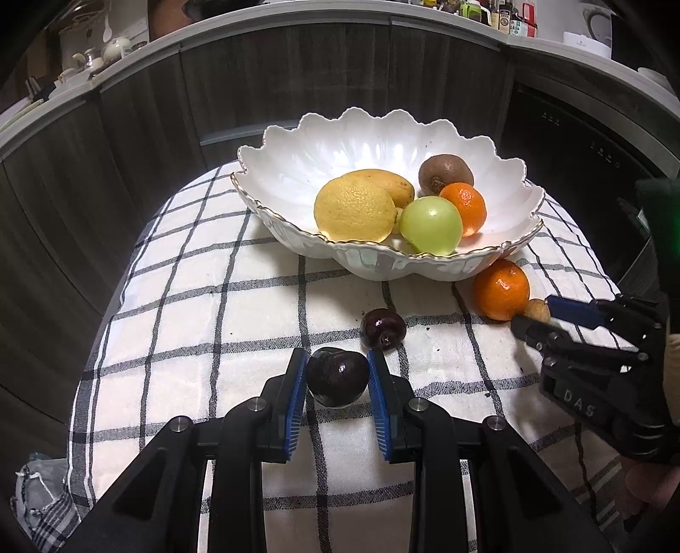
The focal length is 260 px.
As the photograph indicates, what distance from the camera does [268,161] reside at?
9.40 inches

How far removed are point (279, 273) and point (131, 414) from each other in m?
0.160

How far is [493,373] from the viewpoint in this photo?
5.69 inches

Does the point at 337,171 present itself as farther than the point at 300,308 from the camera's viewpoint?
Yes

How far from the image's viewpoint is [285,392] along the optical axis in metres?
0.081

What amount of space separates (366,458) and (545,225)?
33.2 centimetres

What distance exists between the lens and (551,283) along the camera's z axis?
0.190 meters

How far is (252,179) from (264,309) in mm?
113

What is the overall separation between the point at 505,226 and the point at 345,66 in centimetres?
65.8

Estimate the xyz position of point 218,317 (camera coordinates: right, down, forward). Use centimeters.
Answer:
(-8.6, 2.1, 17.5)

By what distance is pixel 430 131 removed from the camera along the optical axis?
0.937 feet

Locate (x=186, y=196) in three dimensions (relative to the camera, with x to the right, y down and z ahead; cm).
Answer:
(-20.3, -12.4, 29.3)

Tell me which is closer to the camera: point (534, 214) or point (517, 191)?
point (534, 214)

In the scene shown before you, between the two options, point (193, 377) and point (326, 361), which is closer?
point (326, 361)

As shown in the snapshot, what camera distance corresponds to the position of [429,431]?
61mm

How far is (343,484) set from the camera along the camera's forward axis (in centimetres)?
10.8

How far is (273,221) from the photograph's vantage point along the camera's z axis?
0.143m
